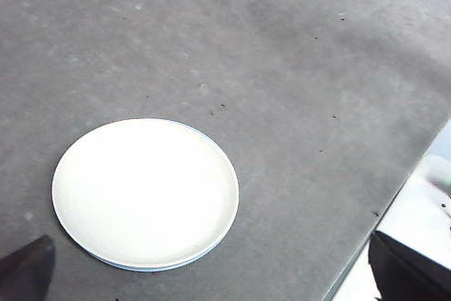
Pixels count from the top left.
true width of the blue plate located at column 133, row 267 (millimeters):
209
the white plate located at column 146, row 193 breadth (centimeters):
20.9
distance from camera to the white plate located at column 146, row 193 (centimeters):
49.5
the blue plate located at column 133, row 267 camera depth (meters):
0.433
